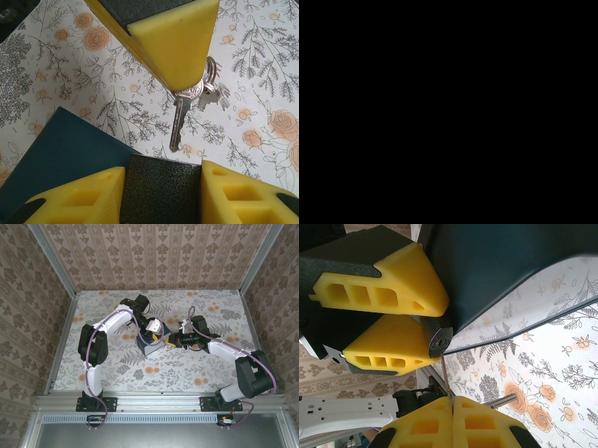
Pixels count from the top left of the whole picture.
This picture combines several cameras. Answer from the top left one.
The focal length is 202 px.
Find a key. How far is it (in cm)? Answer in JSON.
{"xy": [176, 126], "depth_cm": 9.6}
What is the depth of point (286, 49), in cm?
24.1
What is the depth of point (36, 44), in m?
0.29
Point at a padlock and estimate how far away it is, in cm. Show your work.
Position in the image: (161, 185)
Opposite edges: (124, 189), (199, 191)
Apparent size = √((199 - 124)² + (191 - 189)²) = 75 px
True size ≈ 3.1 cm
Depth = focal length × true size / apparent size = 202 × 3.1 / 75 = 8.3 cm
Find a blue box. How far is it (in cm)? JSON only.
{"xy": [61, 154], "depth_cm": 10.4}
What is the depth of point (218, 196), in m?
0.06
